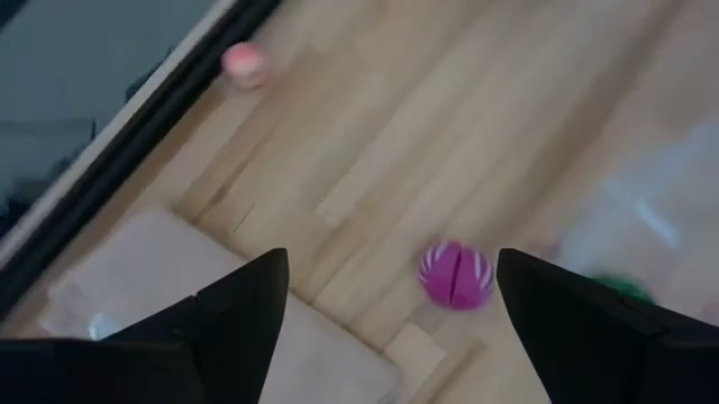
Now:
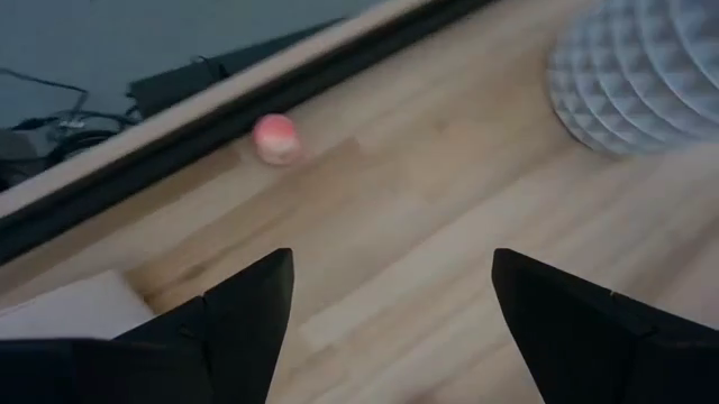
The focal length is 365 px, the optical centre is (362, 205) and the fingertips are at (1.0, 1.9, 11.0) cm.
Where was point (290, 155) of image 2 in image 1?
[262, 75]
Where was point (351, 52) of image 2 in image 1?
out of view
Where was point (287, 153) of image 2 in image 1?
[258, 74]
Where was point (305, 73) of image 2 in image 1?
[248, 0]
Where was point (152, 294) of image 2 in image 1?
[195, 219]
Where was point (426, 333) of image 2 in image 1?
[419, 188]
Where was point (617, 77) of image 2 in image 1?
out of view
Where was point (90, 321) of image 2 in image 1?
[151, 262]
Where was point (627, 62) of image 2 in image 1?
out of view
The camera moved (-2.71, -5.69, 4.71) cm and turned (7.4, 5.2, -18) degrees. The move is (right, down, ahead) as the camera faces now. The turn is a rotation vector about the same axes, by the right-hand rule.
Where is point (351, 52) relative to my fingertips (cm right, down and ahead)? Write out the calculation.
Match in image 1: out of view, so can't triangulate
Depth by eye ≈ 25.9 cm
Right of the camera = (x - centre x) · depth / focal length = (351 - 362) · 25.9 / 365 = -0.8 cm
Down from the camera = (y - centre y) · depth / focal length = (52 - 205) · 25.9 / 365 = -10.9 cm
Offset = (right, down, depth) - fingertips = (-0.8, -10.9, 25.9) - (1.0, 1.9, 11.0) = (-1.8, -12.8, 14.9) cm
Would closing now pinch that exact spot? no
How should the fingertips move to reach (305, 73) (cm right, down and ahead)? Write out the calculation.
Match in image 1: (248, 0)
Lens distortion: small
Corrected for the turn = (248, 0) rotated by (-7.4, -5.2, 18) degrees = (280, 25)
Parallax in y = 25 - 73 = -48 px
Pixels from centre = 25 - 205 = -180 px
Depth = (focal length · move down - pixels from centre · move ahead) / parallax = (365 · (-5.69) - (-180) · 4.71) / (-48) = (-2076.85 - (-847.8)) / (-48) = -1229.05 / (-48) = 25.6 cm
Right of the camera = (x - centre x) · depth / focal length = (305 - 362) · 25.6 / 365 = -4.0 cm
Down from the camera = (y - centre y) · depth / focal length = (73 - 205) · 25.6 / 365 = -9.3 cm
Offset = (right, down, depth) - fingertips = (-4.0, -9.3, 25.6) - (1.0, 1.9, 11.0) = (-5.0, -11.2, 14.6) cm
Would closing now pinch that exact spot? no
